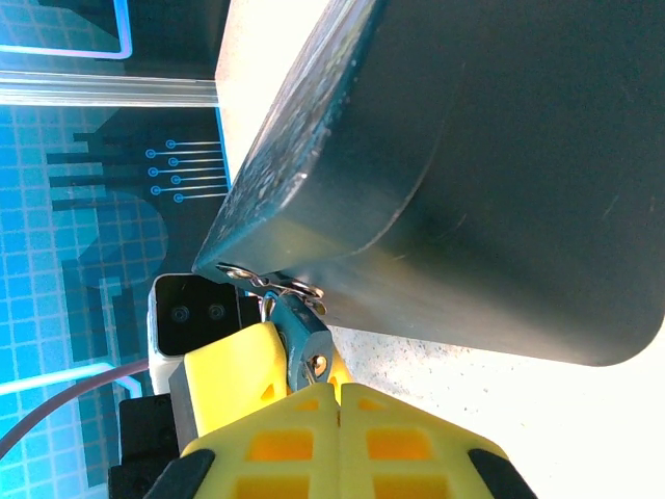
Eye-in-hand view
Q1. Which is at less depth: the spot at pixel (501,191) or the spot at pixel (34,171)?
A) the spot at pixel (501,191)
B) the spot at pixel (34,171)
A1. A) the spot at pixel (501,191)

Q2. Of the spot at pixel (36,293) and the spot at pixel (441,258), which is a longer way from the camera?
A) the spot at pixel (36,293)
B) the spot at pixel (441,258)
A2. A) the spot at pixel (36,293)

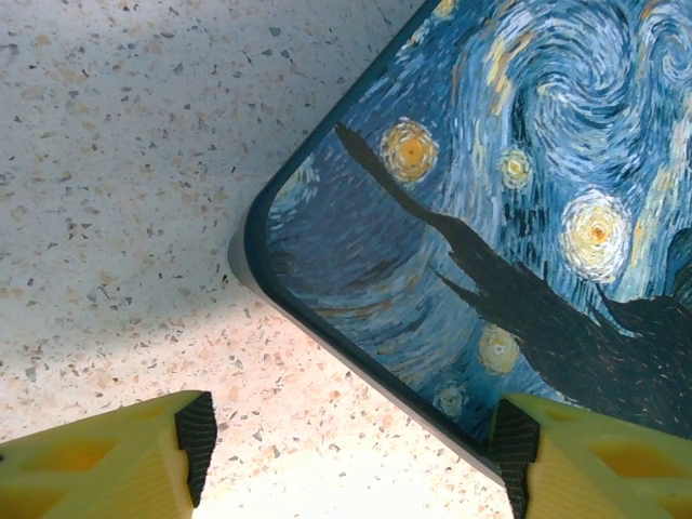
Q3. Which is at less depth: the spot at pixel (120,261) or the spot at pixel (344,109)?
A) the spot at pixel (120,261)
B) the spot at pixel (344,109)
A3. B) the spot at pixel (344,109)

